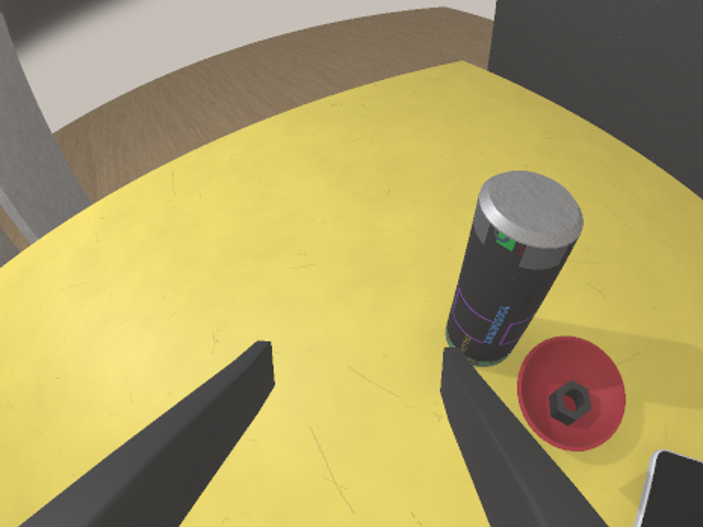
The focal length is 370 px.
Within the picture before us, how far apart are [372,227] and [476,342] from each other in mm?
158

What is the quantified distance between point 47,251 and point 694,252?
78.1cm

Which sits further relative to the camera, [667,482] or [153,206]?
[153,206]

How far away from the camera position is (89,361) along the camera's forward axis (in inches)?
10.31

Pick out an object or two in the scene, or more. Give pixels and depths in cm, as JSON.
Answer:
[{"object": "can", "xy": [510, 261], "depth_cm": 15.3}, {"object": "nut", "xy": [578, 399], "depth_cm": 20.5}, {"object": "bowl", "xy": [564, 367], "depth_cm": 22.6}]

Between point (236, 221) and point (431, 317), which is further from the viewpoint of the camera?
point (236, 221)

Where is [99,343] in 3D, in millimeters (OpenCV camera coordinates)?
(-230, 72, 273)

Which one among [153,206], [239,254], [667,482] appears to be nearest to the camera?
[667,482]

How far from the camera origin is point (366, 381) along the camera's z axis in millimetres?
243

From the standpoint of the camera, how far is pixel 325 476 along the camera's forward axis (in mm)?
203

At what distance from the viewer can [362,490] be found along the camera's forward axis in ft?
0.64

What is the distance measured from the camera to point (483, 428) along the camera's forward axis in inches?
3.14

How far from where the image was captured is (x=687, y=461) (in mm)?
156

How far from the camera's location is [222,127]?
93.55 inches

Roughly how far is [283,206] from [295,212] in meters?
0.02

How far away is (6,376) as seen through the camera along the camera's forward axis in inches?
9.83

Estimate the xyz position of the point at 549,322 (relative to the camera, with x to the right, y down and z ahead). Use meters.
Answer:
(0.155, 0.047, 0.256)

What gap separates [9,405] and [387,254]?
0.41 meters
